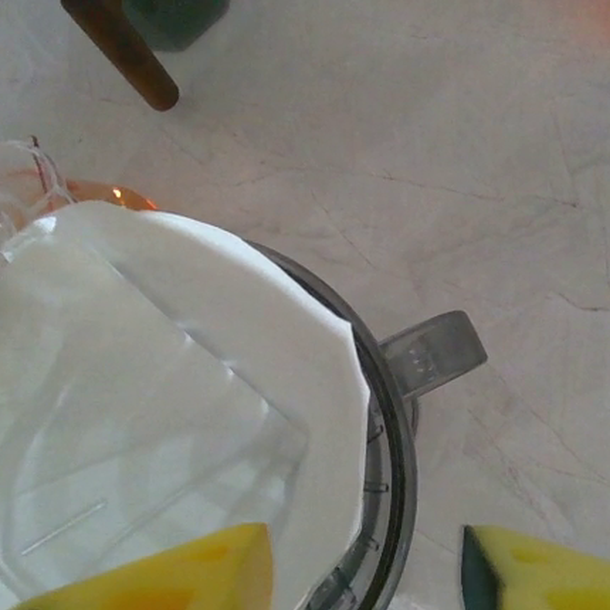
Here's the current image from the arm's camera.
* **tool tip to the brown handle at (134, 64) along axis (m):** 0.246
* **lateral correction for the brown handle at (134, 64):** left
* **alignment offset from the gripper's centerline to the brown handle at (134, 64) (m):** left 0.117, up 0.075
